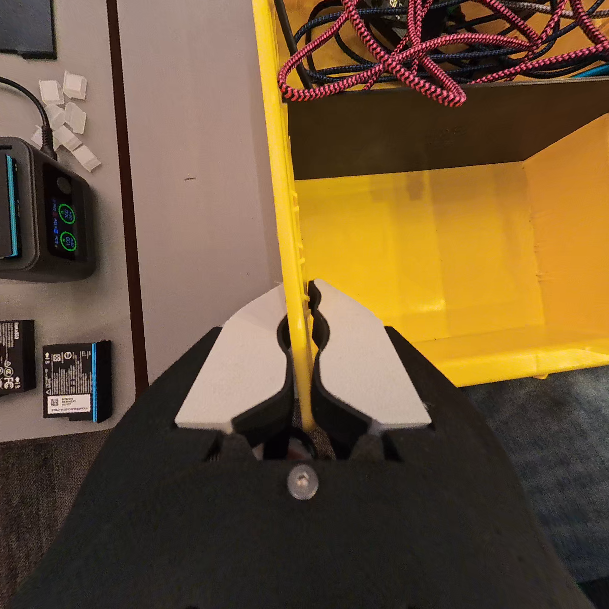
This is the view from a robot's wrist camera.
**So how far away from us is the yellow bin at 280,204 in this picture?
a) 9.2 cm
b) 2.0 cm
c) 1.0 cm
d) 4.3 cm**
a

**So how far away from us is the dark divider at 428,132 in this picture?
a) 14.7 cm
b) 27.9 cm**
a

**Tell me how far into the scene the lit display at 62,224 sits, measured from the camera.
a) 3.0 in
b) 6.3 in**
b

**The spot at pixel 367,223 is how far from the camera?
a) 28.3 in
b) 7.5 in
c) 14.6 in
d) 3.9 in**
b

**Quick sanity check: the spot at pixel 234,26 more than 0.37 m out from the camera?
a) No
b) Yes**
a

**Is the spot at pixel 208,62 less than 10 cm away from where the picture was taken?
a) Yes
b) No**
b

